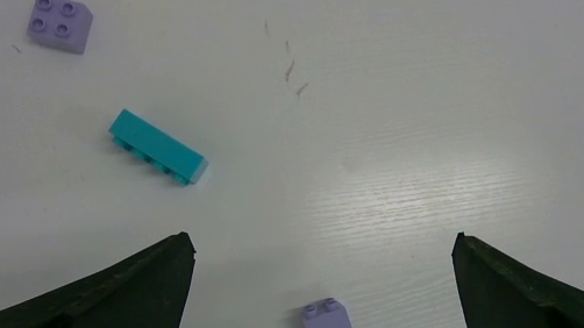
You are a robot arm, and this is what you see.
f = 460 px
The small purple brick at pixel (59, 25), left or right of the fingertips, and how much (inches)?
Left: 7.4 inches
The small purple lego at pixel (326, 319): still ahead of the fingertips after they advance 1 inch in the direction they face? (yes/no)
Yes
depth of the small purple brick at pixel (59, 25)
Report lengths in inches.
Roughly 12.4 inches
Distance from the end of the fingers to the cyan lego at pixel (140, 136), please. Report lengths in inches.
Roughly 8.5 inches
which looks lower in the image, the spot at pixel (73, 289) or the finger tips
The spot at pixel (73, 289)
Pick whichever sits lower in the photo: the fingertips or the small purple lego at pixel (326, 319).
The small purple lego at pixel (326, 319)
